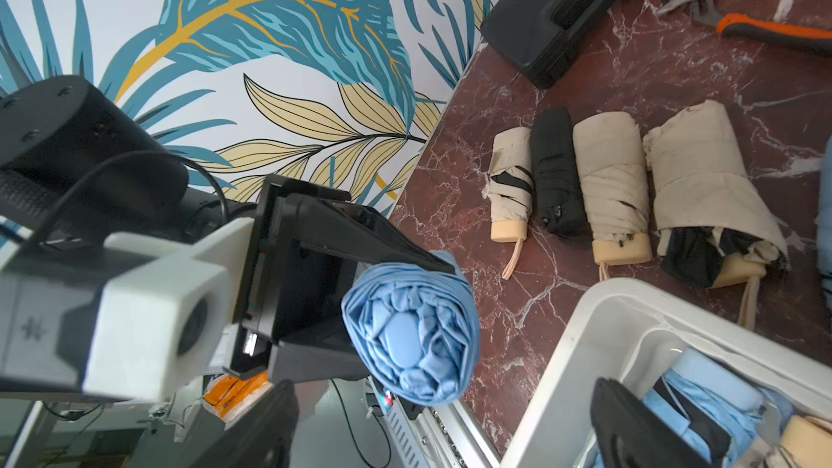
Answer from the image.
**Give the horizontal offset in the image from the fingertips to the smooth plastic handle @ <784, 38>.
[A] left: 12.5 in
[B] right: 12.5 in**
B

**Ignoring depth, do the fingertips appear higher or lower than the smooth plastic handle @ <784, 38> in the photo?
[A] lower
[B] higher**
A

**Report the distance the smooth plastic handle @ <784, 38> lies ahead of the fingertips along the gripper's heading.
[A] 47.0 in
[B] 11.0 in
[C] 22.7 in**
B

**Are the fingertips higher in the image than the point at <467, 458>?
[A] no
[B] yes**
B

